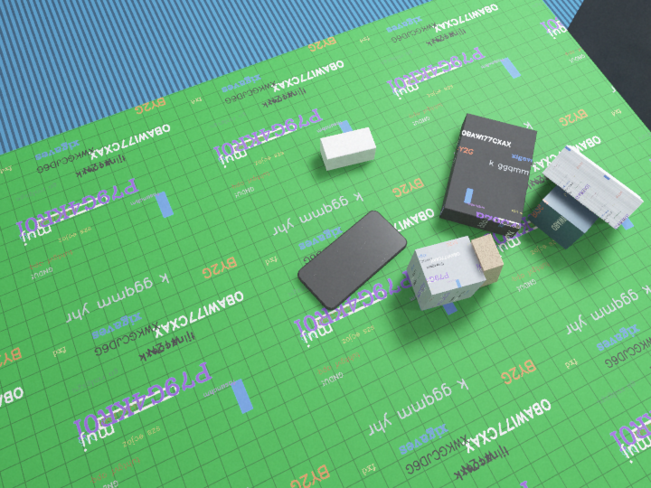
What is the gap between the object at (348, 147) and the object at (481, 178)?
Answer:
0.110 m.
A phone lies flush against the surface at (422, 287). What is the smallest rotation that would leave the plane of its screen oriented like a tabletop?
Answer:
90°.
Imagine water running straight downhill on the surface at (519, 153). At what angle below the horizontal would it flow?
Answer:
0°.
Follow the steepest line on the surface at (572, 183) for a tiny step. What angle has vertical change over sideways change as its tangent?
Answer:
41°.
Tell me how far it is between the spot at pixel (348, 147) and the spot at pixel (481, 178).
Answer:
0.186 m.
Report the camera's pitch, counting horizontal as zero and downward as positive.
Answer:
68°.
